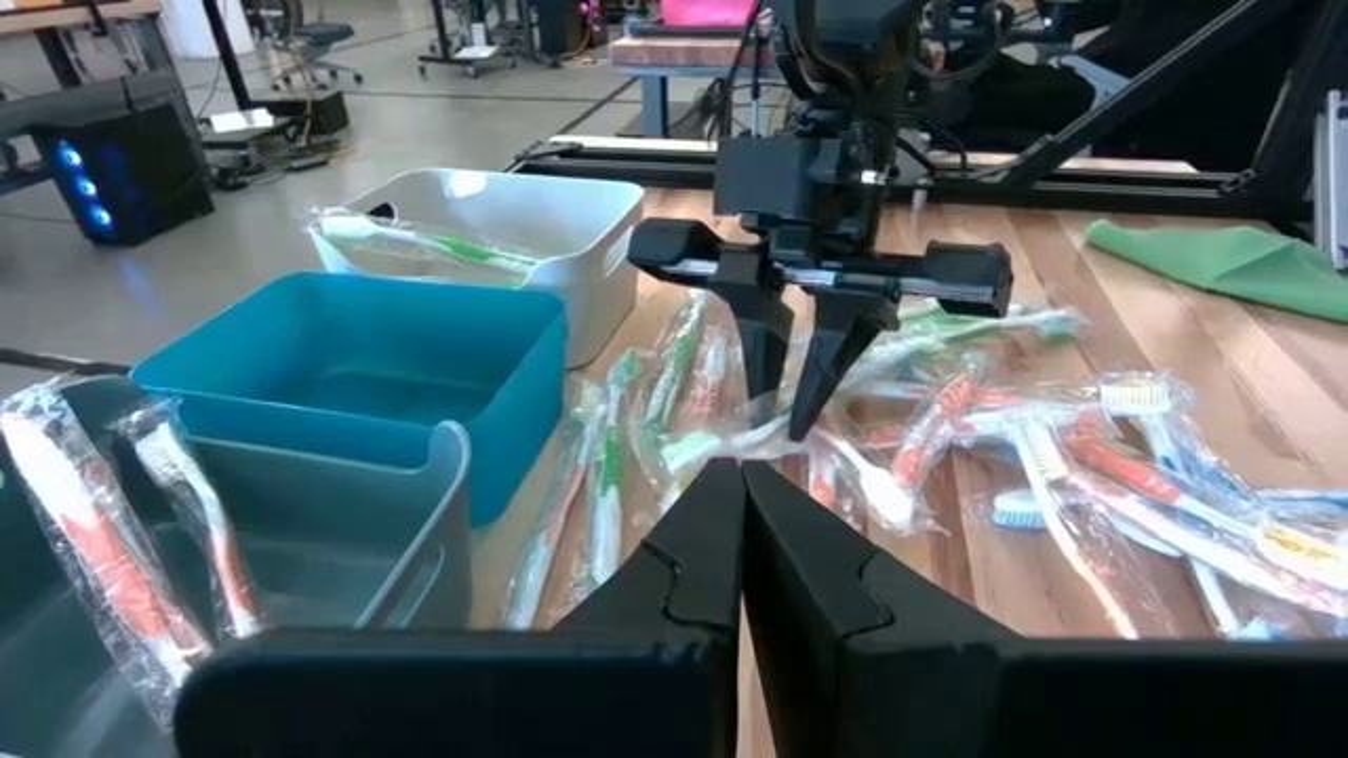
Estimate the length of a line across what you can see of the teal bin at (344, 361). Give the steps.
True size ≈ 19.3 cm
Edge pixels: (222, 316), (555, 422)
Apparent size = √((555 − 222)² + (422 − 316)²) = 349 px
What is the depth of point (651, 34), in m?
1.730
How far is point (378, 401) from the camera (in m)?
0.415
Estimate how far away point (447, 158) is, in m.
3.719
